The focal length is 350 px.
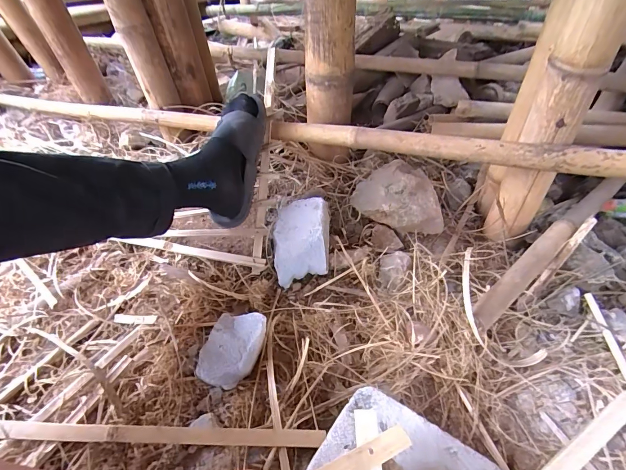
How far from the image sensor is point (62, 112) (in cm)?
112.0

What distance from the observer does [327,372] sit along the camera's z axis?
0.517 meters

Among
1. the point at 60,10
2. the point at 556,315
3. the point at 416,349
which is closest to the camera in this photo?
the point at 416,349

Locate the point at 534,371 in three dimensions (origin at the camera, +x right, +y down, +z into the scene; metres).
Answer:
(0.346, 0.213, 0.550)

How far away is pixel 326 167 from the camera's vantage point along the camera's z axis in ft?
2.760

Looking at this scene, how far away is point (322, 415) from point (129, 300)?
374 millimetres

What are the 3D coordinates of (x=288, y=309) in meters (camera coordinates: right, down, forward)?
(-0.042, 0.128, 0.603)

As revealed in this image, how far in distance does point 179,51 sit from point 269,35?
2.887 feet

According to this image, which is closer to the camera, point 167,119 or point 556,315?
point 556,315

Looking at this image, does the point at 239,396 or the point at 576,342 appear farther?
the point at 576,342

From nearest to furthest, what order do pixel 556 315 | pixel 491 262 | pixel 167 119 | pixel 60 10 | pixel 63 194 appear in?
pixel 63 194
pixel 556 315
pixel 491 262
pixel 167 119
pixel 60 10

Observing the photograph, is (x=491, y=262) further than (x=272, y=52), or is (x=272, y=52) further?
(x=272, y=52)

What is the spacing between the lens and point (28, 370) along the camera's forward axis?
519mm

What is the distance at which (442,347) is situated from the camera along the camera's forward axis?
555mm

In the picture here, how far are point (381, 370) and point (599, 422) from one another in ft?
0.836

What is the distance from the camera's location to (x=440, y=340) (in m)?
0.562

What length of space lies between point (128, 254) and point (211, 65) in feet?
2.713

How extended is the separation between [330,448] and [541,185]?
577 millimetres

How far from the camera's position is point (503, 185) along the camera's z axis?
70.2 cm

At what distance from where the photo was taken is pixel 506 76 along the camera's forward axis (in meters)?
1.088

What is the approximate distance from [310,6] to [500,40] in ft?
5.885

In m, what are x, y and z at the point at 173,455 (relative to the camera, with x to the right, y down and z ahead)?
(-0.183, 0.289, 0.461)

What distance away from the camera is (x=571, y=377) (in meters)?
0.544
